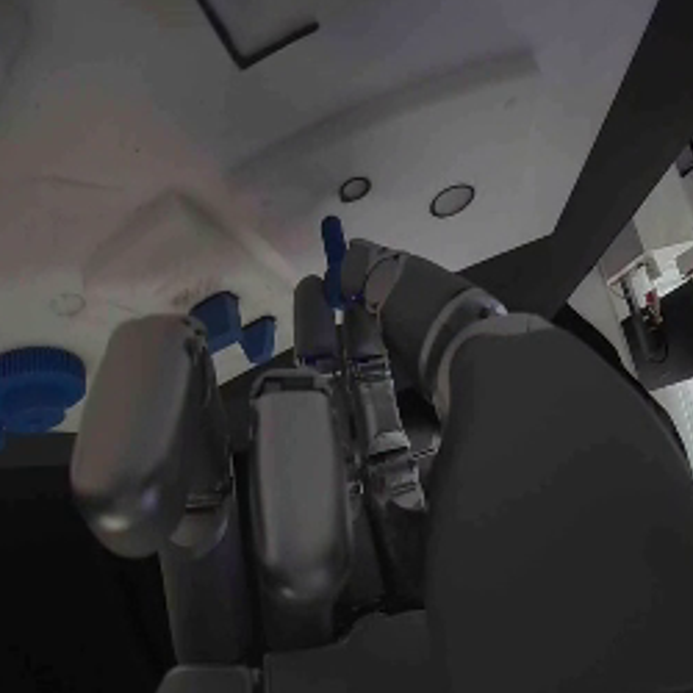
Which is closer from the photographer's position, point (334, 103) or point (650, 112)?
point (334, 103)

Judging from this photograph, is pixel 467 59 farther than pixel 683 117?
No

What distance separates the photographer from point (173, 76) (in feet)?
0.283

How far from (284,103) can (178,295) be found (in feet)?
0.303

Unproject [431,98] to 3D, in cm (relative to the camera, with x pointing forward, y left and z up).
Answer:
(11.0, -2.4, 6.5)

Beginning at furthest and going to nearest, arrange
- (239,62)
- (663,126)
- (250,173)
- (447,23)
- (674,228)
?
(674,228) > (663,126) > (250,173) > (447,23) > (239,62)

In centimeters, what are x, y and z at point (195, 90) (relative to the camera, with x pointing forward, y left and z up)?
(9.2, 4.3, 5.5)

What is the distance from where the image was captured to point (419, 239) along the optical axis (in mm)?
194

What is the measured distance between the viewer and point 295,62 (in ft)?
0.310

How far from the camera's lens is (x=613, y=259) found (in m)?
1.274

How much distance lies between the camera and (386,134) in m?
0.120

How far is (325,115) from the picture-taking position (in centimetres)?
11.3

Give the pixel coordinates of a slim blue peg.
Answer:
(331, 253)

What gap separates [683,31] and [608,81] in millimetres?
39

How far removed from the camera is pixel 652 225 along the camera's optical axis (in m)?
1.148

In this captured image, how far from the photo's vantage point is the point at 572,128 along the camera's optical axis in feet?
0.470

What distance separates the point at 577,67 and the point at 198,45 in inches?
5.03

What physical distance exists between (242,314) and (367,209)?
83mm
